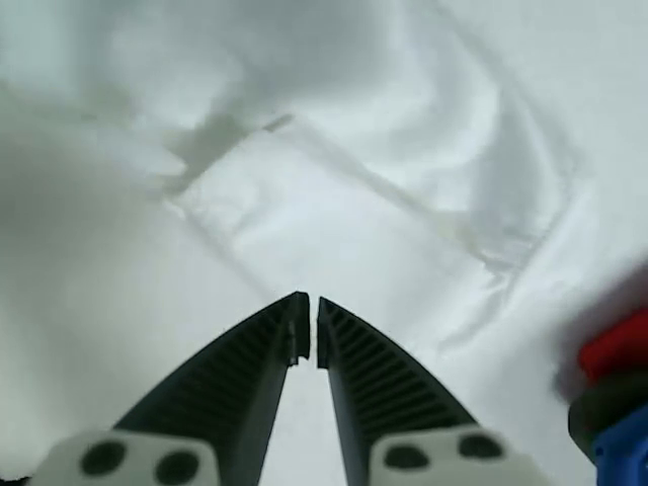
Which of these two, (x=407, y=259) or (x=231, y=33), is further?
(x=407, y=259)

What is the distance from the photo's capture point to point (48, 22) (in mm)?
172

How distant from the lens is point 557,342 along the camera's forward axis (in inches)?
8.90

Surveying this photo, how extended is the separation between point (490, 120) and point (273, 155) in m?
0.09

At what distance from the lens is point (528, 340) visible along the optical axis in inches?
8.88

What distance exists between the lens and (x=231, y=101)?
0.604 ft

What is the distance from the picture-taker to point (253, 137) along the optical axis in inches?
7.43

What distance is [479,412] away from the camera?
0.783 feet

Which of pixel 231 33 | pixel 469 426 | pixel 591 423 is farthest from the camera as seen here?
pixel 591 423

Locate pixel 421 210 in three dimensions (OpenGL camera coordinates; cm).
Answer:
(3.9, 1.5, -20.2)

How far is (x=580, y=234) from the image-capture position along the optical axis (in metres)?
0.21

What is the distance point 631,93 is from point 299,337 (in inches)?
6.76

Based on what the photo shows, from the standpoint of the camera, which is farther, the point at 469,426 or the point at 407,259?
the point at 407,259

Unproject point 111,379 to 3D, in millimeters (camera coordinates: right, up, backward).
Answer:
(-108, -66, -222)

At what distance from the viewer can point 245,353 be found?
105 mm

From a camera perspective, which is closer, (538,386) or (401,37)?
(401,37)

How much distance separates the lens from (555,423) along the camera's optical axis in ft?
0.80

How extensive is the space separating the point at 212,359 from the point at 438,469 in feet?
0.18

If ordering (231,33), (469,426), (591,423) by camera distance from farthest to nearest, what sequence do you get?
(591,423)
(231,33)
(469,426)

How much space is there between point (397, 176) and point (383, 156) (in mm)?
11

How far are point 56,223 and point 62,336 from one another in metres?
0.06

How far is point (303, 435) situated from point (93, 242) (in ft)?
0.46

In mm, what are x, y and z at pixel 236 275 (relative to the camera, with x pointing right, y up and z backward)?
(-45, -15, -209)
